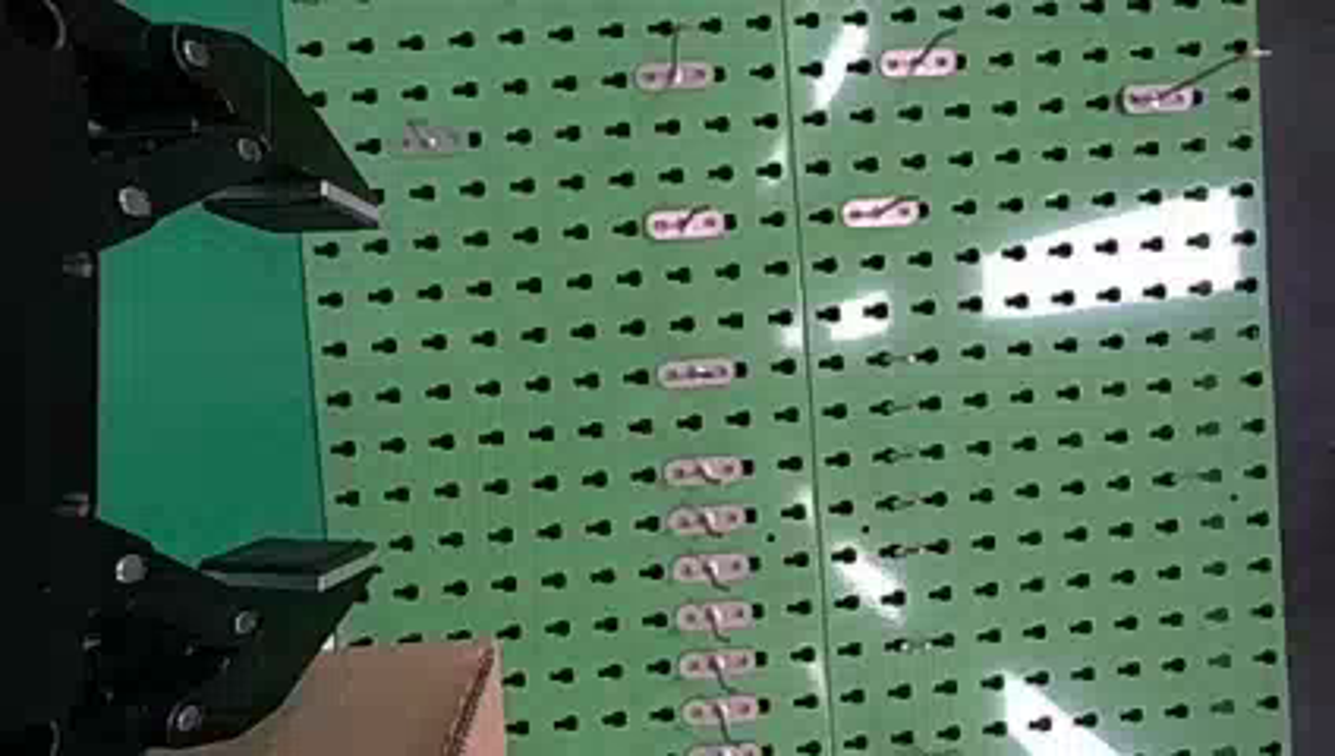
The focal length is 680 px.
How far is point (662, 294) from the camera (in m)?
0.676
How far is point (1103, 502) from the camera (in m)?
0.696
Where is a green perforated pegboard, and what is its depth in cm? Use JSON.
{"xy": [990, 417], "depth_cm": 69.0}
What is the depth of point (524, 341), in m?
0.670
